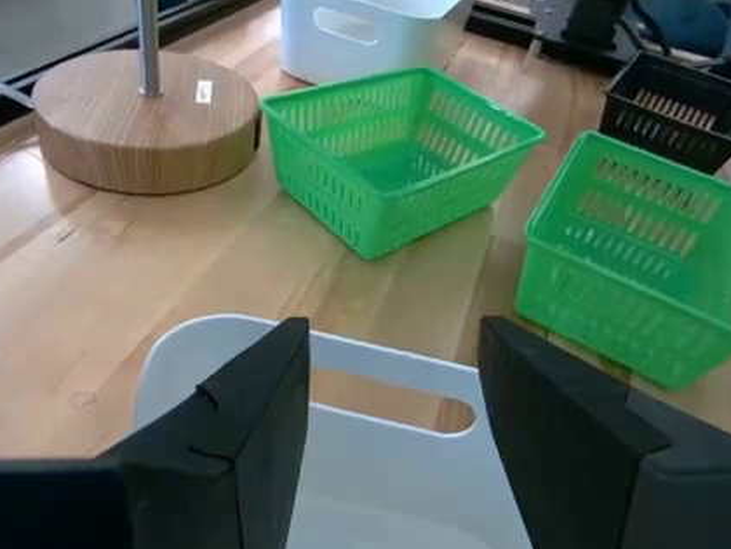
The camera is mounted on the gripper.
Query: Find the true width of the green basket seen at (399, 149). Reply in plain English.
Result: The green basket seen at (399, 149) measures 16.8 centimetres across.
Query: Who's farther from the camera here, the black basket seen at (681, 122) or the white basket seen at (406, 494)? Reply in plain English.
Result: Between the black basket seen at (681, 122) and the white basket seen at (406, 494), the object deeper in the scene is the black basket.
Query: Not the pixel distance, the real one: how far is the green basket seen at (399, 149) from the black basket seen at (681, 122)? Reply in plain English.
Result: A string stretched from the green basket seen at (399, 149) to the black basket seen at (681, 122) would measure 22.3 centimetres.
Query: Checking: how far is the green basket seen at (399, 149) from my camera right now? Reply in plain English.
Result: The z-distance from the camera to the green basket seen at (399, 149) is 43.2 centimetres.
